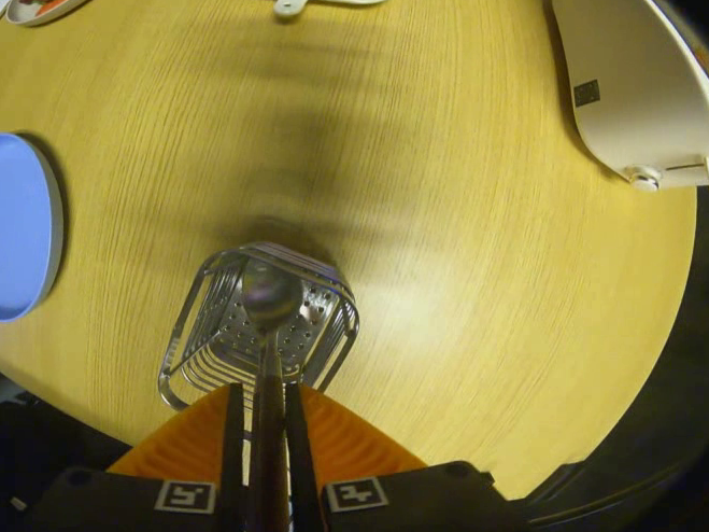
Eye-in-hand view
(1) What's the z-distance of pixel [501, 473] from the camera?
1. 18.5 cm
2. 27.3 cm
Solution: 2
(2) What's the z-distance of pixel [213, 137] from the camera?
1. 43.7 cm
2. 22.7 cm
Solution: 2
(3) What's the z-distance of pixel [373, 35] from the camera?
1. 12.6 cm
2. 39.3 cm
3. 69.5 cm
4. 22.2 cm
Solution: 4
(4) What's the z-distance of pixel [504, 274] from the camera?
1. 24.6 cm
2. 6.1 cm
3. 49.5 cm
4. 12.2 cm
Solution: 1
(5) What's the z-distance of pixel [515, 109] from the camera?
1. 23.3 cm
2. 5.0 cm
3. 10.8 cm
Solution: 1
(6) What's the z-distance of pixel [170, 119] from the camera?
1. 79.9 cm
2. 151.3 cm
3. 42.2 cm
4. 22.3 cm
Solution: 4
